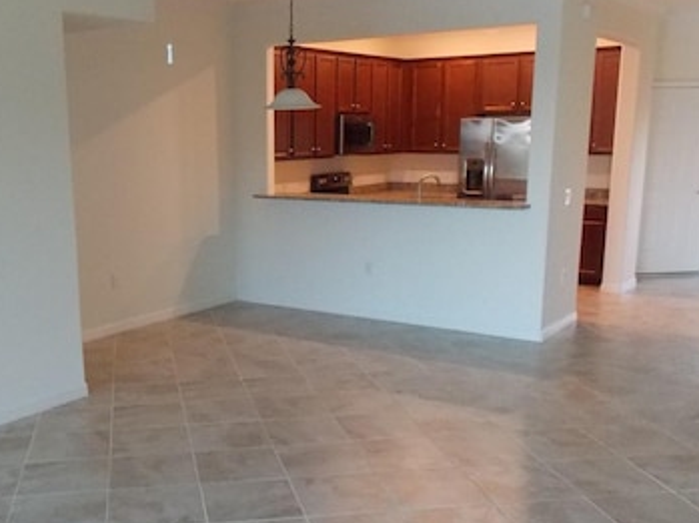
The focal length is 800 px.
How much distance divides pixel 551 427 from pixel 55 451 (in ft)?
8.67

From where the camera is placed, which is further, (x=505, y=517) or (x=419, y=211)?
(x=419, y=211)

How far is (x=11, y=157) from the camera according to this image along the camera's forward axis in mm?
4215

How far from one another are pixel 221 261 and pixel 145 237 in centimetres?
106

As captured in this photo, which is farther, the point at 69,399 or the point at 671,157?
the point at 671,157

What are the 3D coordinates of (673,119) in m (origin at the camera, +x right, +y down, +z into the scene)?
(3.20, -1.40, 8.66)

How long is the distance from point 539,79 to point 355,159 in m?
3.19

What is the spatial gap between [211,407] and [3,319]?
1.29m

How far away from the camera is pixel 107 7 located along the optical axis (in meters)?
4.71

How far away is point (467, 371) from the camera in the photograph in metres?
5.43

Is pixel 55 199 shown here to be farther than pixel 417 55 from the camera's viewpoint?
No

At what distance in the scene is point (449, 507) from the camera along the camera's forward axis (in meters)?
3.43

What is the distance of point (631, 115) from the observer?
798cm

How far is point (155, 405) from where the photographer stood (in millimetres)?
4594

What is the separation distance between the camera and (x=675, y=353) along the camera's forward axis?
238 inches

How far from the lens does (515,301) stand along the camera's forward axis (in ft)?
20.6

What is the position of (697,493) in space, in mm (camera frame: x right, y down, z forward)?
(1523, 1033, 3688)

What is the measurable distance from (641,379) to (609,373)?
0.20 meters

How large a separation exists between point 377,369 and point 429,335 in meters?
1.05

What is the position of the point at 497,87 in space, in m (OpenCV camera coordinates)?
(1.46, -1.74, 8.50)

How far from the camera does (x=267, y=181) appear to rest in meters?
7.29

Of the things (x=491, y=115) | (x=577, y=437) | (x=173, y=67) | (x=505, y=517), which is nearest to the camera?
(x=505, y=517)

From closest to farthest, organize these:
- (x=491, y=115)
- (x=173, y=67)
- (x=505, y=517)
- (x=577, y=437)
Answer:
1. (x=505, y=517)
2. (x=577, y=437)
3. (x=173, y=67)
4. (x=491, y=115)
